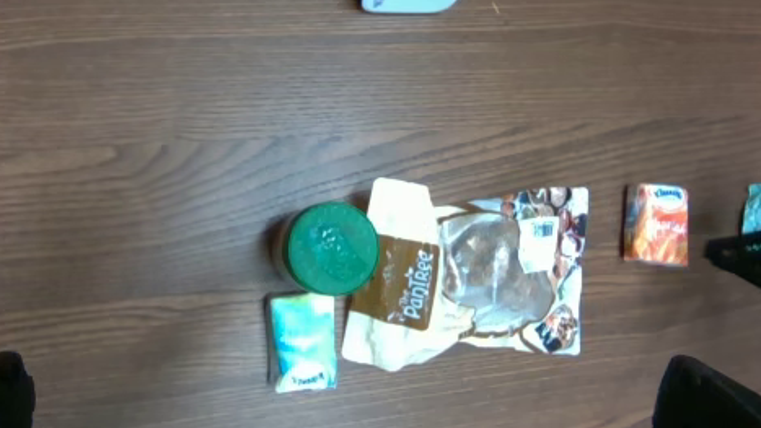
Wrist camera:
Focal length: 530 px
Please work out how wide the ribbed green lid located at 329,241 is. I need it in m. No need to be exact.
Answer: 0.06m
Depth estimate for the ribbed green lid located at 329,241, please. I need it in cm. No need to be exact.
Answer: 37cm
